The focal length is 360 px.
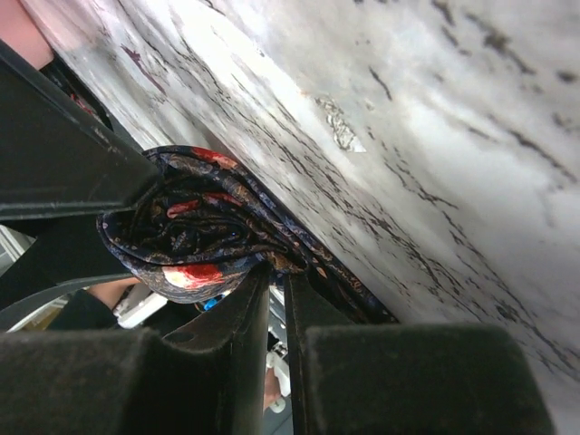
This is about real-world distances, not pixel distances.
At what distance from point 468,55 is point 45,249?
190 mm

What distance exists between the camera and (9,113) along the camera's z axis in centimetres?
9.0

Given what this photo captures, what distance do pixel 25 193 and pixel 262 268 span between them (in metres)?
0.073

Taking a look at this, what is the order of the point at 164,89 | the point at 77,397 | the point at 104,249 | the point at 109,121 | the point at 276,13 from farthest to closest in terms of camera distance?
the point at 109,121 > the point at 104,249 > the point at 164,89 > the point at 276,13 > the point at 77,397

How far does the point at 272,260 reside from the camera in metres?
0.123

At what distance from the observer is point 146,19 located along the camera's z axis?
9.9 centimetres

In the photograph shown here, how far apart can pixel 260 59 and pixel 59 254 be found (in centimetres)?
15.0

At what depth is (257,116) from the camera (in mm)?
85

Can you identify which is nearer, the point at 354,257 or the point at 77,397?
the point at 77,397

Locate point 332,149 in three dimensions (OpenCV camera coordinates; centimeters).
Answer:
(0.8, -1.4, 6.9)

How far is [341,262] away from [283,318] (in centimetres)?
30.3

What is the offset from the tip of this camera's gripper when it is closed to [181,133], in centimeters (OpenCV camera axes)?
(-4.6, -6.0, 1.6)

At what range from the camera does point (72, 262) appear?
0.536 ft

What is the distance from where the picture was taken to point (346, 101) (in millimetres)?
55

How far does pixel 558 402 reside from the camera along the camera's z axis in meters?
0.067

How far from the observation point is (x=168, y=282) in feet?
0.407

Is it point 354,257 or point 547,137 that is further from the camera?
point 354,257

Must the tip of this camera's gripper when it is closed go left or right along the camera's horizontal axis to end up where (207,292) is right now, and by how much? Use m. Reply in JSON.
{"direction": "left", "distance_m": 0.026}

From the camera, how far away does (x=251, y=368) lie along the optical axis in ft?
0.290

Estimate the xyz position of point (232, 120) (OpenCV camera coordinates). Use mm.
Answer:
(-17, -28, 101)

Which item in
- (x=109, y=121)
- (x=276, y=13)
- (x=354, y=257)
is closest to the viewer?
(x=276, y=13)

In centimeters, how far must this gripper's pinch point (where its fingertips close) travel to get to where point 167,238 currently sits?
4.6

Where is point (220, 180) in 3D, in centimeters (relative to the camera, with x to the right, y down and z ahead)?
(-2.5, -1.3, 12.5)

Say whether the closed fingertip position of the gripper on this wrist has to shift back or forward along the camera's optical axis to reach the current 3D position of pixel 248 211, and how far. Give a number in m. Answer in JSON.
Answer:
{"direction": "back", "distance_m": 0.023}

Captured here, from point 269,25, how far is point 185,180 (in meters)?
0.084

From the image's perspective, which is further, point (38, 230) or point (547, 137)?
point (38, 230)
